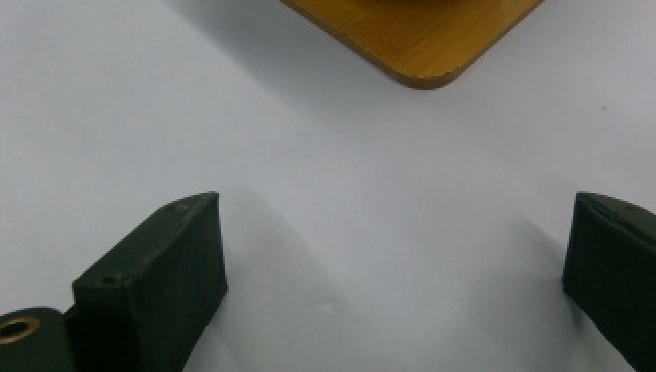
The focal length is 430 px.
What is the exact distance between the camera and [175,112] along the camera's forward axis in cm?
13.0

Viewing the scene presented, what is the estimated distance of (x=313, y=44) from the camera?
0.14m

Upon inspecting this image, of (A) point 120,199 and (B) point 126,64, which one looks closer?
(A) point 120,199

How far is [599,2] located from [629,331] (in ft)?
0.41

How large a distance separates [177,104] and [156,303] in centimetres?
7.9

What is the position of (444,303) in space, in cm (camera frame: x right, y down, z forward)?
(2.7, 2.7, 9.8)

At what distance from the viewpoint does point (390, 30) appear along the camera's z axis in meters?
0.14

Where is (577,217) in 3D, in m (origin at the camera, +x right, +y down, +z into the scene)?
(0.048, 0.006, 0.080)

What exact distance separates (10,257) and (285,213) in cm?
6.7

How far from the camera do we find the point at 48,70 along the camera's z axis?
0.14m

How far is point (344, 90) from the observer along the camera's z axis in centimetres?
13.0

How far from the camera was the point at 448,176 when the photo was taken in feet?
0.37

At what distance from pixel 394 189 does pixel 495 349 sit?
0.148 ft

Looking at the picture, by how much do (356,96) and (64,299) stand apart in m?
0.09

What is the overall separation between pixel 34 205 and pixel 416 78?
10.9cm

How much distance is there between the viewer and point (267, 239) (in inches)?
4.27

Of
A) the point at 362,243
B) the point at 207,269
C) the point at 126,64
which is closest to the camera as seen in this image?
the point at 207,269

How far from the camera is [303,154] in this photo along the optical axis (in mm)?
120

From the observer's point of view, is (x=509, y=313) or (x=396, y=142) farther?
(x=396, y=142)

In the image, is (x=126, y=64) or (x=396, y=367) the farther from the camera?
(x=126, y=64)

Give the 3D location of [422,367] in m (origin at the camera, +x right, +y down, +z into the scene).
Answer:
(0.021, 0.039, 0.092)

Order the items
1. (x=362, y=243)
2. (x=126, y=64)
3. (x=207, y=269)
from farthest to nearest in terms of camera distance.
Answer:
(x=126, y=64) → (x=362, y=243) → (x=207, y=269)

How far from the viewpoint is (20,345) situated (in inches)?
2.28
